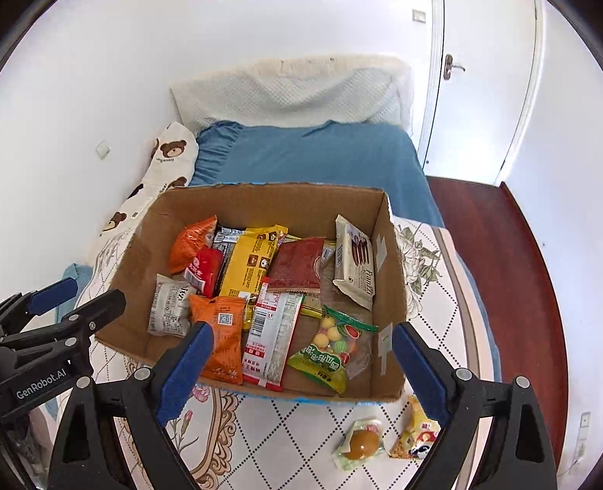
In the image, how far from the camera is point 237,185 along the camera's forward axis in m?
0.317

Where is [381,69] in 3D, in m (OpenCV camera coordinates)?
(0.471, -1.050, 1.062)

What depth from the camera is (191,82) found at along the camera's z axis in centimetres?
121.6

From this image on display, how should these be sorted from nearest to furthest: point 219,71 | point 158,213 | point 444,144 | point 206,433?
point 206,433 → point 158,213 → point 219,71 → point 444,144

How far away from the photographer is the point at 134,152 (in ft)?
3.505

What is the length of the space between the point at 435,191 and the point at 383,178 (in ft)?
2.974

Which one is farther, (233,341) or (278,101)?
(278,101)

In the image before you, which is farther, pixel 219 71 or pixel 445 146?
pixel 445 146

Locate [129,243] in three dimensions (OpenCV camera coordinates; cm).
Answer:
(-24.2, -0.6, 27.1)

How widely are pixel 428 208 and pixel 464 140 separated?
1.114 meters

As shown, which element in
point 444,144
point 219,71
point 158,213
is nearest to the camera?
point 158,213

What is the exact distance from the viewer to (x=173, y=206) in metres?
0.350

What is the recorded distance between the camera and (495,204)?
1.490 metres

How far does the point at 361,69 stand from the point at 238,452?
1.629 m

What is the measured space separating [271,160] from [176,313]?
1055 mm

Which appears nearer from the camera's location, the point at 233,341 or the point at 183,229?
the point at 233,341

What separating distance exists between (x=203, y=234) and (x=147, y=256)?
9.6 cm

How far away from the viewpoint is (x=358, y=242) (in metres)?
0.329

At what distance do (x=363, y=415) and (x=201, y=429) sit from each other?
0.712 feet

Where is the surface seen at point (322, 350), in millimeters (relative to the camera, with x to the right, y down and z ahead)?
(24, 118, 247)

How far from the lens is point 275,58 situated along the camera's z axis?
44.47 inches

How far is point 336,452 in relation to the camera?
7.76 inches

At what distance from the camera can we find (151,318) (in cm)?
28.0
